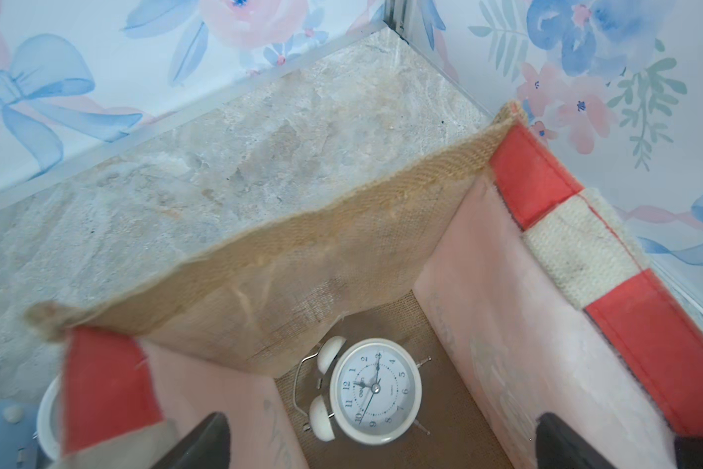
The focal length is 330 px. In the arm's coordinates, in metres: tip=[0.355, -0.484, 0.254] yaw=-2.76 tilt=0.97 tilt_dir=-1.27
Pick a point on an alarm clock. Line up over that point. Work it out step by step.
Alarm clock: pixel (376, 390)
Going straight down, the gripper lands at: (361, 427)
Offset right in the picture ≈ 0.011 m
Offset up in the picture ≈ 0.026 m
Picture right, in the arm's axes = (cos(yaw), sin(yaw)) = (cos(-2.76), sin(-2.76)) = (-0.928, -0.372)
Picture up, in the arm's axes = (-sin(yaw), cos(yaw)) = (0.372, -0.928)
Move = offset right * picture right + offset up * picture up = 0.011 * (-0.928, -0.372) + 0.026 * (0.372, -0.928) = (-0.001, -0.028) m
Target = tip + move = (0.355, -0.484) + (-0.001, -0.028) = (0.354, -0.512) m
Length of the move = sqrt((-0.001)^2 + (-0.028)^2) = 0.028 m
Lined up before the move (within 0.02 m)? 0.028 >= 0.02, so no
